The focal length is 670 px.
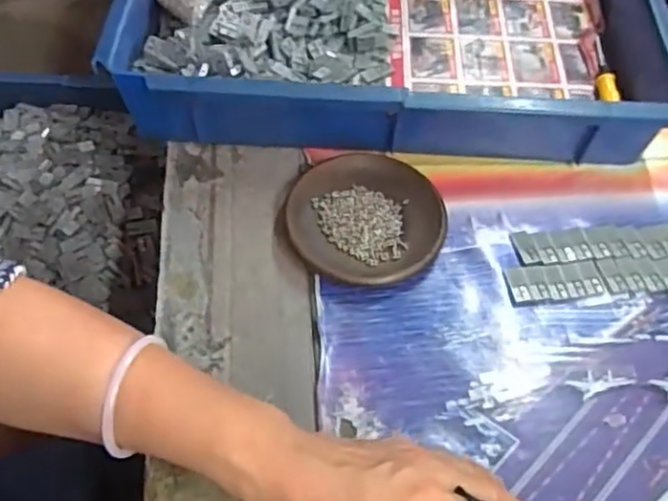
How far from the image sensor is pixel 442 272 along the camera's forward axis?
18.66 inches

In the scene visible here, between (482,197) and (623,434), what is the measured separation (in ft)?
0.646

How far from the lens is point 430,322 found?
453 millimetres

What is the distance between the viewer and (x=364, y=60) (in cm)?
58.3

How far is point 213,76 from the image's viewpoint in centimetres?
48.0

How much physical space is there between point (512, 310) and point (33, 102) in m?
0.560

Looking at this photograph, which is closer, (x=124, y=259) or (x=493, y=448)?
(x=493, y=448)

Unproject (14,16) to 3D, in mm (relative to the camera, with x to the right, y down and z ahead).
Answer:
(-791, -584, 1696)

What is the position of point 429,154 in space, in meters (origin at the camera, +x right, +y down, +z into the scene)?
(0.078, -0.078, 0.535)

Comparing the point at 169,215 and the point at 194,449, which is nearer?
the point at 194,449

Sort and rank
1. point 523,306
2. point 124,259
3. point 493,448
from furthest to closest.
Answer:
point 124,259
point 523,306
point 493,448

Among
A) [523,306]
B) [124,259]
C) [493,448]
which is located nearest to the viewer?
[493,448]

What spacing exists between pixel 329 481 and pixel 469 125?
285mm

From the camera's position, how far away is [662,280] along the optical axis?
472 millimetres

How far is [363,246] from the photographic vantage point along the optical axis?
47.3 cm

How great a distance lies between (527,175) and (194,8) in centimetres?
30.4

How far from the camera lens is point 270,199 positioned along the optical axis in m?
0.506

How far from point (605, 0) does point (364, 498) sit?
22.08 inches

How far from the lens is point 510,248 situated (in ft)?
1.605

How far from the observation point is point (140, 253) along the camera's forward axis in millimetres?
635

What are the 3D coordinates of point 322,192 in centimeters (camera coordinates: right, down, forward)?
(-0.8, -4.3, 49.9)

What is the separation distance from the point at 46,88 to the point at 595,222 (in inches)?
22.51

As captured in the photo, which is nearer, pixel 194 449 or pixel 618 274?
pixel 194 449
